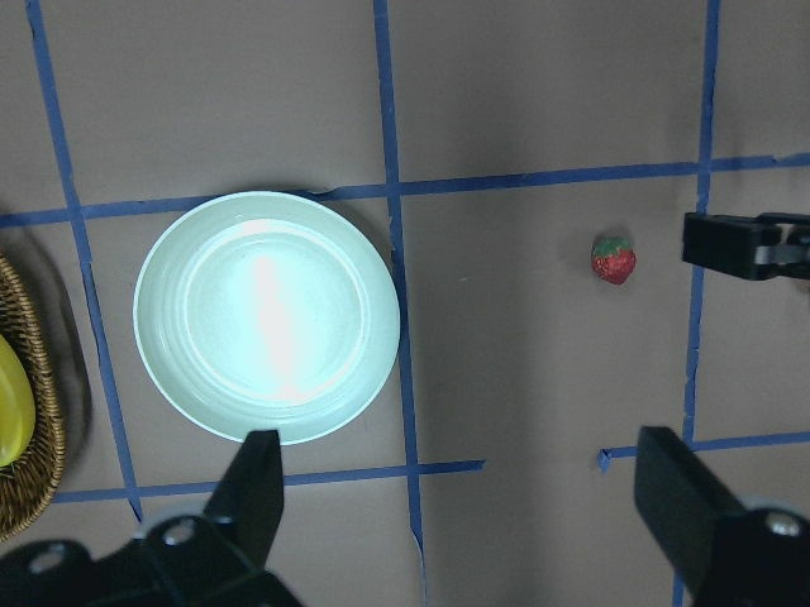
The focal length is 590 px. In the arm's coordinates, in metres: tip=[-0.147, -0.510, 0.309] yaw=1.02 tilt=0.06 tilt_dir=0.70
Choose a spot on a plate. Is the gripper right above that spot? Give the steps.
Plate: pixel (266, 310)
Where the gripper would land: (415, 263)
Error right in the image ≈ -0.116 m
Error up in the image ≈ -0.034 m
Image right, in the arm's axes = (cos(yaw), sin(yaw)) = (cos(1.02), sin(1.02)) = (0.523, 0.852)
Image up, in the arm's axes = (-sin(yaw), cos(yaw)) = (-0.852, 0.523)
Move = error right · image right + error up · image up = -0.116 · (0.523, 0.852) + (-0.034) · (-0.852, 0.523) = (-0.032, -0.117) m
Goal = tip + move = (-0.147, -0.510) + (-0.032, -0.117) = (-0.179, -0.627) m
Distance to move = √((-0.032)² + (-0.117)²) = 0.121 m
Lined up (within 0.02 m)? 0.121 ≥ 0.02, so no
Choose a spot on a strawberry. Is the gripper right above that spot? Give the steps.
Strawberry: pixel (611, 256)
Where the gripper would land: (415, 263)
Error right in the image ≈ 0.145 m
Error up in the image ≈ 0.005 m
Image right, in the arm's axes = (cos(yaw), sin(yaw)) = (cos(1.02), sin(1.02)) = (0.523, 0.852)
Image up, in the arm's axes = (-sin(yaw), cos(yaw)) = (-0.852, 0.523)
Move = error right · image right + error up · image up = 0.145 · (0.523, 0.852) + 0.005 · (-0.852, 0.523) = (0.072, 0.126) m
Goal = tip + move = (-0.147, -0.510) + (0.072, 0.126) = (-0.075, -0.384) m
Distance to move = √(0.072² + 0.126²) = 0.145 m
Lined up (within 0.02 m)? 0.145 ≥ 0.02, so no
